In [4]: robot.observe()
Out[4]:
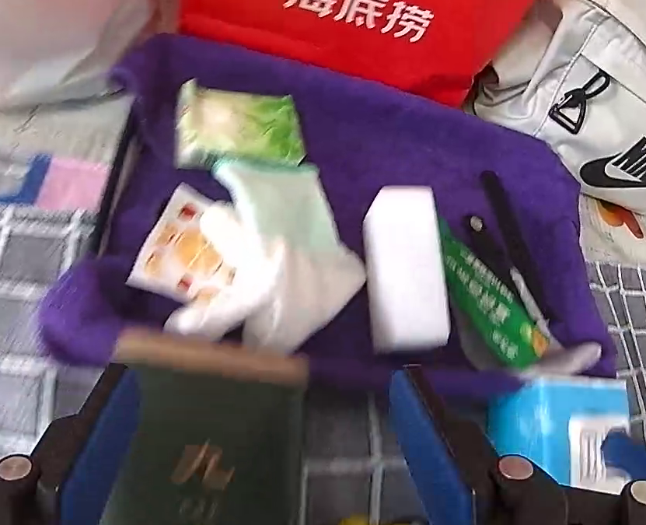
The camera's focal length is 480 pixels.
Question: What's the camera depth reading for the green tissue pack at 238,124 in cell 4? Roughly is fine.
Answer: 27 cm

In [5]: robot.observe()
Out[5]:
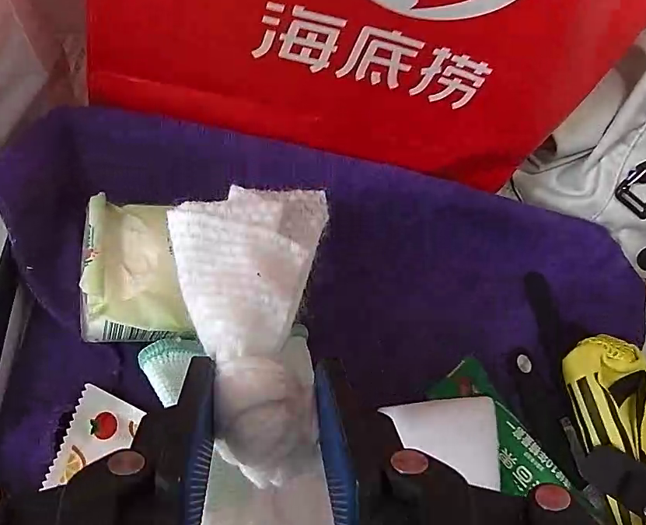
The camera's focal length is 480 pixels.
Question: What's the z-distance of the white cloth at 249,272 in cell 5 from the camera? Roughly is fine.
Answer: 13 cm

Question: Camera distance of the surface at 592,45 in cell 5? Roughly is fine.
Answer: 17 cm

